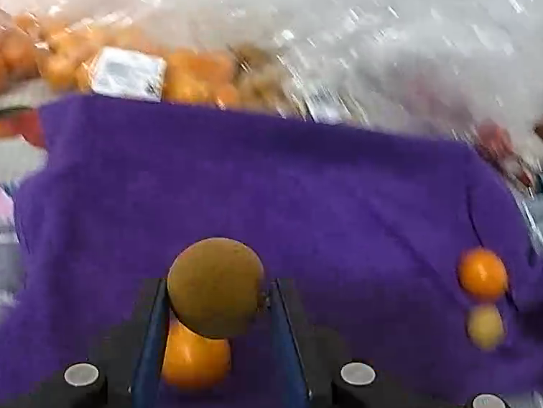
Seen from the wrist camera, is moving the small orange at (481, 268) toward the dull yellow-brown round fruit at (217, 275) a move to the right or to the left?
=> Left.
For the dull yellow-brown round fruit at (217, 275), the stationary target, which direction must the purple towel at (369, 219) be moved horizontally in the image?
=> Left.
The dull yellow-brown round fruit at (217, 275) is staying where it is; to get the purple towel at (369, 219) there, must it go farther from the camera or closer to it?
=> Closer.
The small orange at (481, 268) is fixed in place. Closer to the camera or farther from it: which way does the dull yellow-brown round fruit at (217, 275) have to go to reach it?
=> Farther.
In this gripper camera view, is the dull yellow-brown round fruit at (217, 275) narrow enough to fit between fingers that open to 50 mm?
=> Yes.
